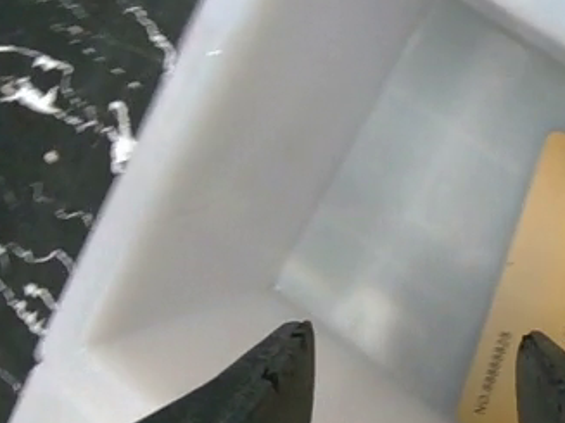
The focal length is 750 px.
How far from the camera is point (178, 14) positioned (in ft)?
0.79

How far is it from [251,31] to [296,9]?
0.45 inches

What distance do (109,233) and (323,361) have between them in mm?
76

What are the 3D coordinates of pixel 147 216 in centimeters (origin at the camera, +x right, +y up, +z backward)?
(-2.5, -0.1, -15.3)

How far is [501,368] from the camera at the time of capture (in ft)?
0.63

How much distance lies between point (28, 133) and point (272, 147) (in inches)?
5.13

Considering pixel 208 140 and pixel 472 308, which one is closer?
pixel 208 140

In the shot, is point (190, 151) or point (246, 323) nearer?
point (190, 151)

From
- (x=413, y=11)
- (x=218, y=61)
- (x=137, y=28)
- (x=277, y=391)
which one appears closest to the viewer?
(x=277, y=391)

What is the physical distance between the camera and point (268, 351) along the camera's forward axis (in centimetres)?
12.6

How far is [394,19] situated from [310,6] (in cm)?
4.1

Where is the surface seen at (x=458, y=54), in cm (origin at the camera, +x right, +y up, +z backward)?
(4.7, 4.1, -19.4)

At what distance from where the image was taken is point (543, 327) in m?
0.19

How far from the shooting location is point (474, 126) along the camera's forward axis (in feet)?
0.64

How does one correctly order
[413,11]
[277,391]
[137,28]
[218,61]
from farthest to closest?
[137,28] > [413,11] > [218,61] > [277,391]

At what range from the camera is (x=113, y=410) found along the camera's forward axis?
6.31 inches

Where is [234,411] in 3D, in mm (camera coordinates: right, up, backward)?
(-6, -26, -98)

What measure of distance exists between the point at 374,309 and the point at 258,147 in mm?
68

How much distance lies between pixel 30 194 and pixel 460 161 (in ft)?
0.50

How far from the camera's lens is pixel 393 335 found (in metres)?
0.21

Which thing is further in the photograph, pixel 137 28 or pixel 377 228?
pixel 137 28

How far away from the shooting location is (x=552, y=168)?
0.18 metres

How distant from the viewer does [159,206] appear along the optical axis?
6.02 inches
